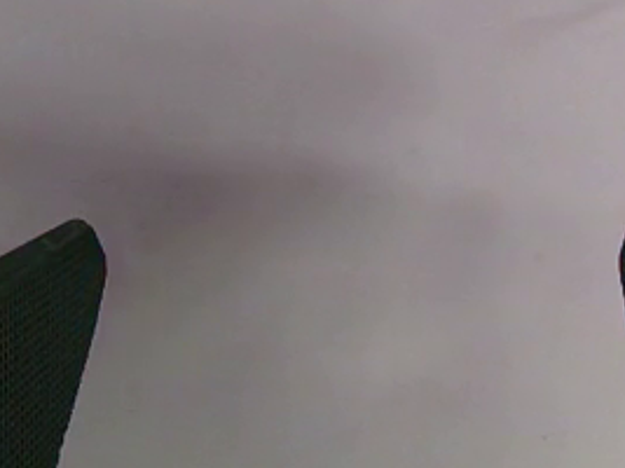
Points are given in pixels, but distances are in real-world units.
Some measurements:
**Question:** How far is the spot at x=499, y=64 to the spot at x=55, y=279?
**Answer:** Just about 11.1 centimetres.

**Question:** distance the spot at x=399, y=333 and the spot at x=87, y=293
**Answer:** roughly 7.9 centimetres

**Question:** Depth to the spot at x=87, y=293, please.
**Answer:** About 15.0 centimetres from the camera.

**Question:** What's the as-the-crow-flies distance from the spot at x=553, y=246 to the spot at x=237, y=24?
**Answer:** About 9.0 centimetres apart.

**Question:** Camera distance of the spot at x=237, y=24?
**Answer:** Around 18.2 centimetres.

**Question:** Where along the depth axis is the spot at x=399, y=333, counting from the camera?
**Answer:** Looks like 20.6 centimetres.

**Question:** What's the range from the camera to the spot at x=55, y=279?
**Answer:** 13.5 centimetres.

